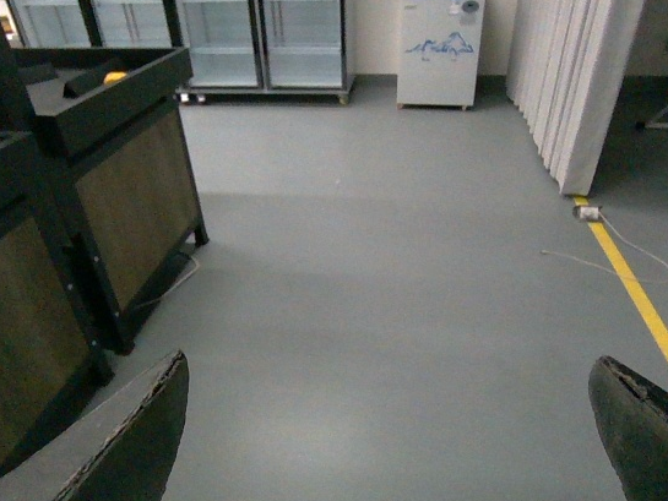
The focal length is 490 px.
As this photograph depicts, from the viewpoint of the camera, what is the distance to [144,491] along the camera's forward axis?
82 mm

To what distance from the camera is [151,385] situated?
8.6 centimetres

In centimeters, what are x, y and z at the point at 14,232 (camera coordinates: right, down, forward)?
(-65.2, -3.7, 100.6)

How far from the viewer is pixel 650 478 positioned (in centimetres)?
8.0

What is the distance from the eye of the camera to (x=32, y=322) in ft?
3.46

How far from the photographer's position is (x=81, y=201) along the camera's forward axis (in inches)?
47.42

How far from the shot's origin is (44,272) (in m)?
1.09

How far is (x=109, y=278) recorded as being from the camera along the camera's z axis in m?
1.31

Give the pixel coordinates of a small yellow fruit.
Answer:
(113, 80)

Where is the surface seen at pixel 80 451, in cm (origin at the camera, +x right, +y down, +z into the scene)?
(-3.7, 2.9, 7.0)

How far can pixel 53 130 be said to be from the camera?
110.7 cm

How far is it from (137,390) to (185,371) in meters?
0.01
